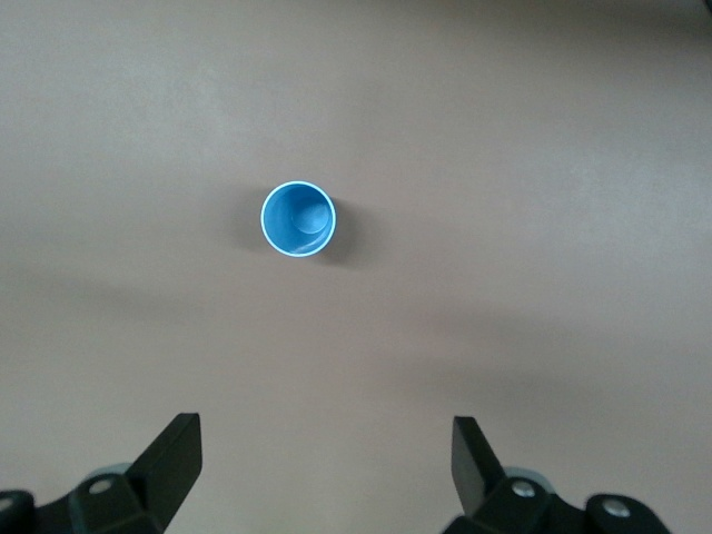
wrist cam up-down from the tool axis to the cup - up: 0.08 metres
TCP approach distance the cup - 0.41 metres
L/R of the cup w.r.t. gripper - left
